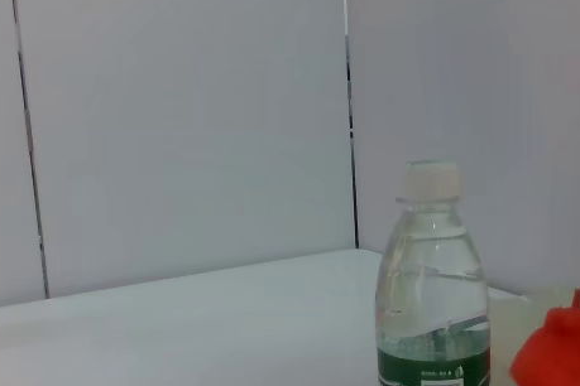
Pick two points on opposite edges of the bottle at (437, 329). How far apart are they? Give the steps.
Real size ≈ 5.8 cm
Edge pixels: (375, 332), (489, 328)
Apparent size = √((489 − 375)² + (332 − 328)²) = 114 px
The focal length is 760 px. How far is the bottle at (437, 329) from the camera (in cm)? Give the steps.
Depth = focal length × real size / apparent size = 760 × 5.8 / 114 = 38.7 cm
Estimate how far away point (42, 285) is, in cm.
87.0
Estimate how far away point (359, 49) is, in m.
0.98
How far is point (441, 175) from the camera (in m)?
0.38
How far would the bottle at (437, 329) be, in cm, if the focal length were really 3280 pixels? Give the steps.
Depth = focal length × real size / apparent size = 3280 × 5.8 / 114 = 166.9 cm
